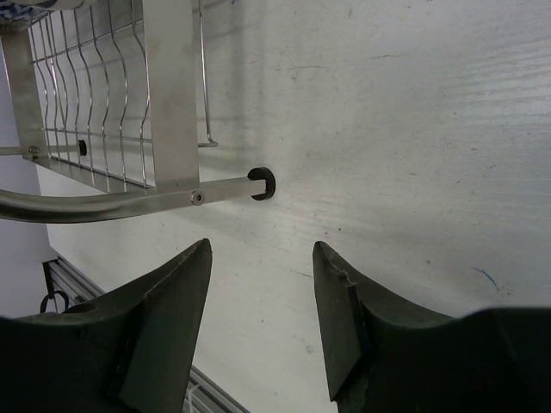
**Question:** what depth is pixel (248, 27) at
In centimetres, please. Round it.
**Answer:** That's 23 cm.

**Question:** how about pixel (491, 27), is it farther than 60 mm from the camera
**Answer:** Yes

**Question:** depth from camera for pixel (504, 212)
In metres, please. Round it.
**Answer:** The depth is 0.14 m.

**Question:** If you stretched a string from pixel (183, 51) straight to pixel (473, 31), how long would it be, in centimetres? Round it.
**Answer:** 14 cm or so.

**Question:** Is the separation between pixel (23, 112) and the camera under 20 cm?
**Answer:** No

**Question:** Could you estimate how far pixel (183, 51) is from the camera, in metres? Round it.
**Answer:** Depth: 0.19 m.

